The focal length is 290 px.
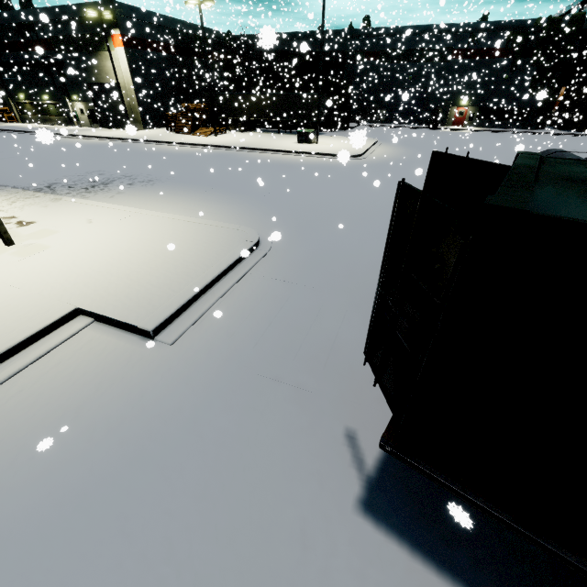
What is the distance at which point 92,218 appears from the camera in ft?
34.6

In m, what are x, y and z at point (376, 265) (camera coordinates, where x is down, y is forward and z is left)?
(-0.80, 8.41, -2.38)

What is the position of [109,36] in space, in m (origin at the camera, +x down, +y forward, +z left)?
(-26.47, 30.20, 18.92)

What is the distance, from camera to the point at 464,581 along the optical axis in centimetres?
296

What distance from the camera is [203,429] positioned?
4.27 m

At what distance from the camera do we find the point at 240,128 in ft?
109

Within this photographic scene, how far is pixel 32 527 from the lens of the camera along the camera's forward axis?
3293mm

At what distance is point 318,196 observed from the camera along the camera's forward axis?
547 inches

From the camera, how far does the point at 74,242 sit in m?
8.86

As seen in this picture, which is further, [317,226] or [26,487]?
[317,226]

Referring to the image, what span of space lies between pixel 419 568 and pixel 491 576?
71 centimetres

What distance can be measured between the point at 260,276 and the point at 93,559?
19.3ft

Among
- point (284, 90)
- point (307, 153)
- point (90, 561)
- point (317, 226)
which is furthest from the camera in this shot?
point (284, 90)

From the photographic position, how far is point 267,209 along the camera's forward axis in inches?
485

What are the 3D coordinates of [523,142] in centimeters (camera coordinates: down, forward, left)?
(-1553, 3020, -2364)

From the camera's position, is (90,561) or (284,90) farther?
(284,90)

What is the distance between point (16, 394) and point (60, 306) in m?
2.03

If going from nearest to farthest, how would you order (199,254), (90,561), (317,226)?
1. (90,561)
2. (199,254)
3. (317,226)

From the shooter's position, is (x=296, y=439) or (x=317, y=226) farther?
(x=317, y=226)

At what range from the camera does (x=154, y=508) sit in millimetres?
3453

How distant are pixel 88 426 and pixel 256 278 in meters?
4.65

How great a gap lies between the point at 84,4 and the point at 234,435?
44.2 m

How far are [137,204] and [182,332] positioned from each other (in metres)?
9.34
